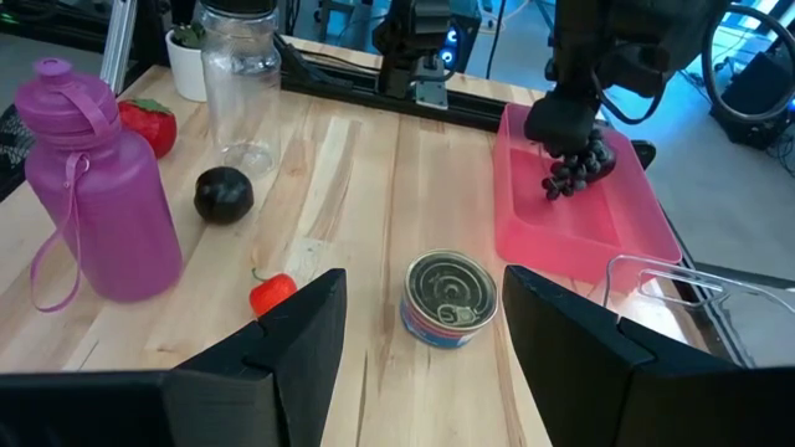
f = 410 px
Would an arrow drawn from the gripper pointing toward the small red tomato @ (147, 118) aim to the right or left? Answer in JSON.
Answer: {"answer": "left"}
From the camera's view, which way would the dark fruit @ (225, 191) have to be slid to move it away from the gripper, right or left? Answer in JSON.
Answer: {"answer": "left"}
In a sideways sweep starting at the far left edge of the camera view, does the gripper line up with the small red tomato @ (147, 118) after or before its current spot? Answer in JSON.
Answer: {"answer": "before"}
